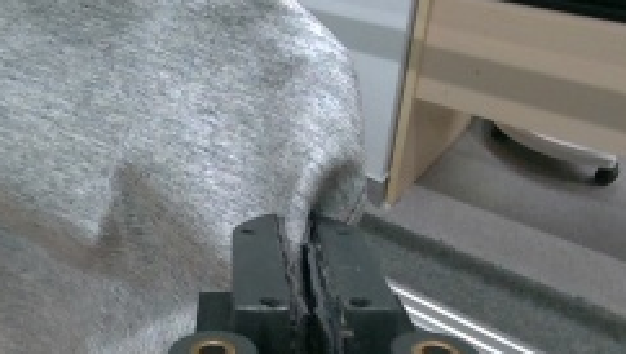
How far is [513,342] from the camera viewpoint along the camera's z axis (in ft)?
3.942

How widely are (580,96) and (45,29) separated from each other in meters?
1.239

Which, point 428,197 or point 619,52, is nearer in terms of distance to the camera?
point 619,52

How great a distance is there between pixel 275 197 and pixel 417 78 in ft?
4.379

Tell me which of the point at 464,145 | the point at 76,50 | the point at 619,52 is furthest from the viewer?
the point at 464,145

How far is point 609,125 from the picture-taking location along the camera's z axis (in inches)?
47.94

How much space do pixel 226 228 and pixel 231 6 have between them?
56mm

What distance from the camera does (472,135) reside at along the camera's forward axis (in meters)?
1.922

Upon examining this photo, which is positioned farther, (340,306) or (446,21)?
(446,21)

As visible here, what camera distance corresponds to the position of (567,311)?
1282mm

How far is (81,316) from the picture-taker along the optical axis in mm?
156

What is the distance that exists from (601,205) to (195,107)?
1.705 m

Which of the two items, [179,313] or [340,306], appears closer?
[340,306]

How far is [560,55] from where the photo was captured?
1.215 meters

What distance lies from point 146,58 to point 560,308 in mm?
1327

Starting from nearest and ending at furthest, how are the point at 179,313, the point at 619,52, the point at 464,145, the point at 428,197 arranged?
1. the point at 179,313
2. the point at 619,52
3. the point at 428,197
4. the point at 464,145

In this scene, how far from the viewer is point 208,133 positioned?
0.129 meters

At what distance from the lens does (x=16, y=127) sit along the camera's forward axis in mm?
150

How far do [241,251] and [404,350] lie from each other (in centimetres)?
3.3

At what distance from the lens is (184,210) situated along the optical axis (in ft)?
0.403

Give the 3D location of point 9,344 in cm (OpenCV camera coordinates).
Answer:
(-10.2, 5.6, 17.3)

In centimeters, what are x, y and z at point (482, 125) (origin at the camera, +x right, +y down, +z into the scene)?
(55.6, -16.7, 197.8)

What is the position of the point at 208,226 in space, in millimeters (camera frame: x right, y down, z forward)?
(-23, 11, 119)
